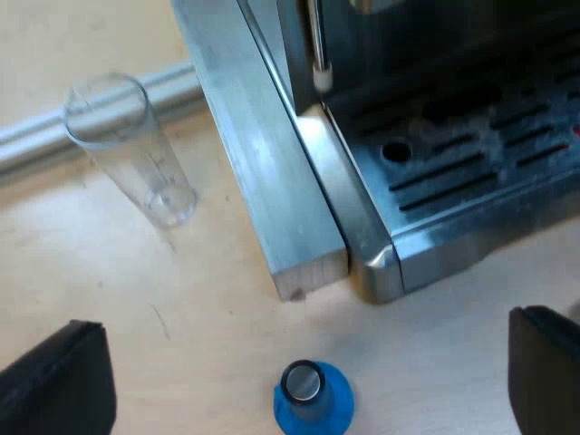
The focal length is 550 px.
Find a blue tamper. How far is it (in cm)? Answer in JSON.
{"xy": [313, 394], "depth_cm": 29.0}
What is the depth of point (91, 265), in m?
0.419
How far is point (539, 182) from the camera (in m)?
0.341
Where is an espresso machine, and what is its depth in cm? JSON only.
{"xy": [400, 133], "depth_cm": 36.7}
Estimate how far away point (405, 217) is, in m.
0.340
